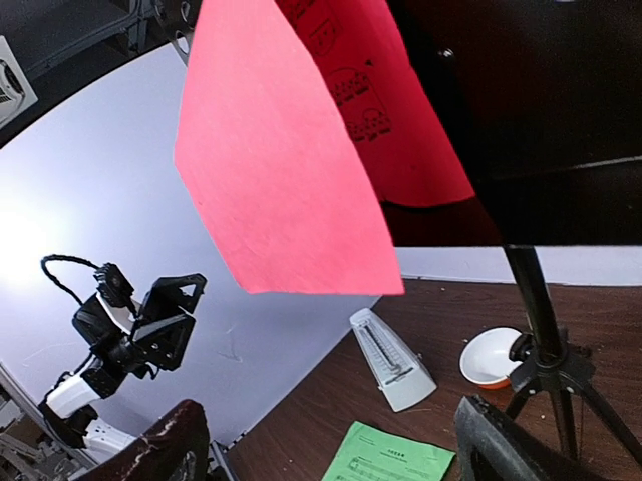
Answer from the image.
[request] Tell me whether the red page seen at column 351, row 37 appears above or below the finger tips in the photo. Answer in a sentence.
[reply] The red page seen at column 351, row 37 appears above the finger tips in the photo.
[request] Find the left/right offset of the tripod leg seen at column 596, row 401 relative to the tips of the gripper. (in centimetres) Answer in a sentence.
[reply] Laterally, the tripod leg seen at column 596, row 401 lies away from the gripper tips by 19.8 cm to the right.
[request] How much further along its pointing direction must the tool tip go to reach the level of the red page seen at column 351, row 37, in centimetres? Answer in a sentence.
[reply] The approach-axis offset between the TCP and the red page seen at column 351, row 37 is 8.0 cm.
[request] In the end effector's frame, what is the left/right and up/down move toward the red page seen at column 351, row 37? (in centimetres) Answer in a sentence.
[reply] To center the red page seen at column 351, row 37 on the tool axis, the gripper moves 0.9 cm to the right and 11.3 cm up.
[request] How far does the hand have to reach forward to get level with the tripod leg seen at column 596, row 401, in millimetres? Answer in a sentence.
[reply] Looking down the gripper's axis, the fingertips are behind the tripod leg seen at column 596, row 401 by 51 mm.
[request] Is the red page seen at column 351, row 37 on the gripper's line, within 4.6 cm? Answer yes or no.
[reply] No
